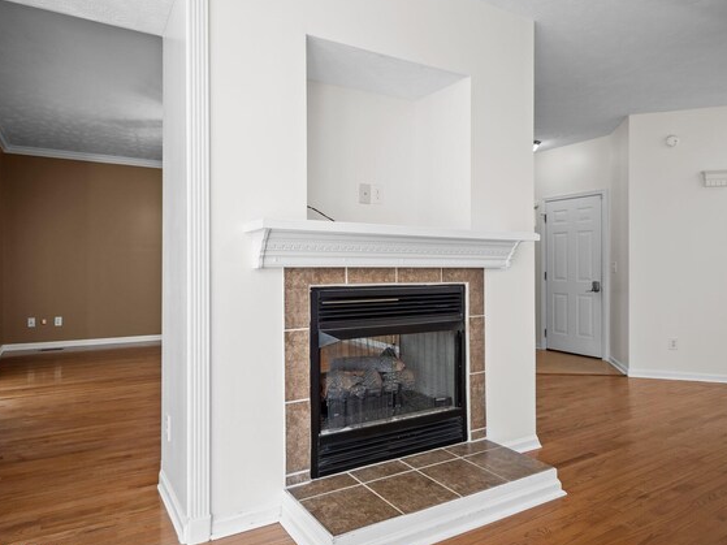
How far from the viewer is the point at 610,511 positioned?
2291 mm

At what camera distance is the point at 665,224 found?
516 centimetres

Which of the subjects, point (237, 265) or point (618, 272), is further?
point (618, 272)

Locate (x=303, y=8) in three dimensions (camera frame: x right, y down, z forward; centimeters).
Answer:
(-27, -119, 227)

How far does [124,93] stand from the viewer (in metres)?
4.45

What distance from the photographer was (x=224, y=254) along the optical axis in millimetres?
2081

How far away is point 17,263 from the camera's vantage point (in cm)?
632

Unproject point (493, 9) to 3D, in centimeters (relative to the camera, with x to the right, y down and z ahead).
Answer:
(74, -151, 293)

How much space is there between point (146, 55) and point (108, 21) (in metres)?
1.50

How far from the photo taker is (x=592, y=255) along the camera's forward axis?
606 centimetres

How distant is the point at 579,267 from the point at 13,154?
725cm

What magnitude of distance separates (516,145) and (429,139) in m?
0.51

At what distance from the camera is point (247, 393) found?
2136 mm

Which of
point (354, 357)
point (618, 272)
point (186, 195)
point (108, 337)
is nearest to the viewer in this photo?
point (186, 195)

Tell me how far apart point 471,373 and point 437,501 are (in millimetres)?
881

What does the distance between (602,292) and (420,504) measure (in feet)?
15.2

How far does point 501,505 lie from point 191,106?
214 cm

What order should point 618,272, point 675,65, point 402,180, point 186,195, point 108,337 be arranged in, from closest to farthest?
point 186,195, point 402,180, point 675,65, point 618,272, point 108,337

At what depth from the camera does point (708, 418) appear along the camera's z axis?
12.3ft

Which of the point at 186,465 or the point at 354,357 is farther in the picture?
the point at 354,357

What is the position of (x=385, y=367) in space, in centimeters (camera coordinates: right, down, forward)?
(11, 49, 263)

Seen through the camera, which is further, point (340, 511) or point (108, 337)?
point (108, 337)

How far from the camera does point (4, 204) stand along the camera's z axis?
623cm
